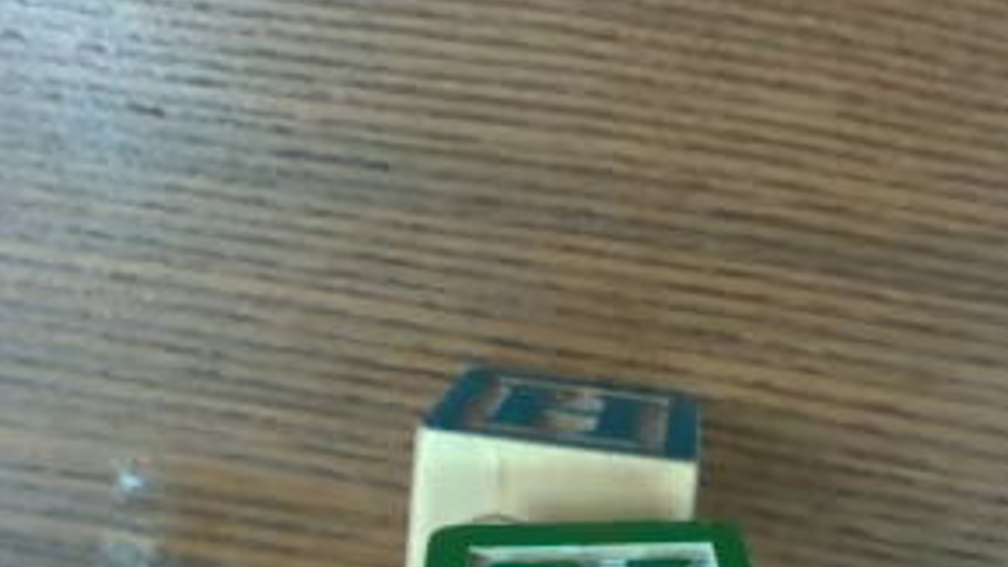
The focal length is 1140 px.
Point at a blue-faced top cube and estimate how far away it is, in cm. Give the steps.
Location: (509, 404)
Edges: (446, 396), (699, 429)
Span in the image = √((699 − 446)² + (429 − 396)²) = 255 px
Real span ≈ 2.9 cm
Depth = focal length × real span / span in the image = 1140 × 2.9 / 255 = 13.0 cm
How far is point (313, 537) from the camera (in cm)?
15.4
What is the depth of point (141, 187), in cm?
14.4
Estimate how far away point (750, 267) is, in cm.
14.2
